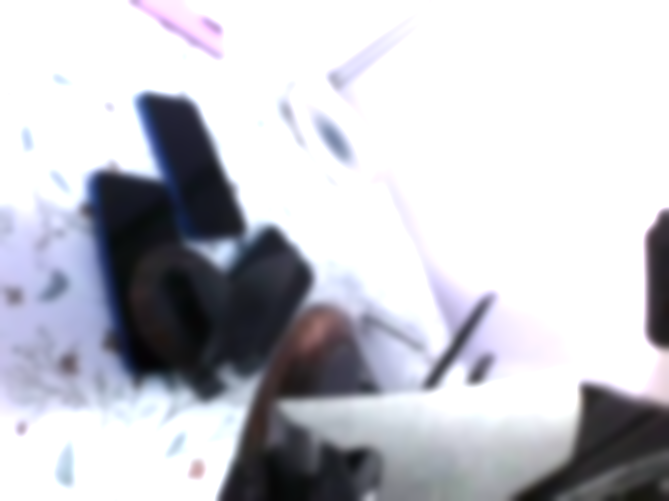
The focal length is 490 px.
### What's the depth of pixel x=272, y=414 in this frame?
The camera's distance to pixel x=272, y=414 comes out to 9.0 centimetres.

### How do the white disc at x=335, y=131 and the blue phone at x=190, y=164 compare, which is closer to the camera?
Measured from the camera, the closer of the white disc at x=335, y=131 and the blue phone at x=190, y=164 is the blue phone.

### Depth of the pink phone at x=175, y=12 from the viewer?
The pink phone at x=175, y=12 appears at a camera distance of 49.7 centimetres.

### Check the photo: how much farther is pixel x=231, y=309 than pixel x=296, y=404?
The range offset of pixel x=231, y=309 beyond pixel x=296, y=404 is 17.6 centimetres.

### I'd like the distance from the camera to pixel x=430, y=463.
The estimated depth of pixel x=430, y=463 from the camera is 10.7 centimetres.

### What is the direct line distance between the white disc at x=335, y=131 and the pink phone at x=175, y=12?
The 3D distance between the white disc at x=335, y=131 and the pink phone at x=175, y=12 comes to 29.2 centimetres.

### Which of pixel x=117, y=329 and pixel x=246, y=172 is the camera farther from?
Of pixel x=117, y=329 and pixel x=246, y=172, the more distant from the viewpoint is pixel x=246, y=172.

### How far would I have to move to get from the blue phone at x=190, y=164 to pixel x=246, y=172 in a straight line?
The Euclidean distance from the blue phone at x=190, y=164 to pixel x=246, y=172 measures 9.2 centimetres.

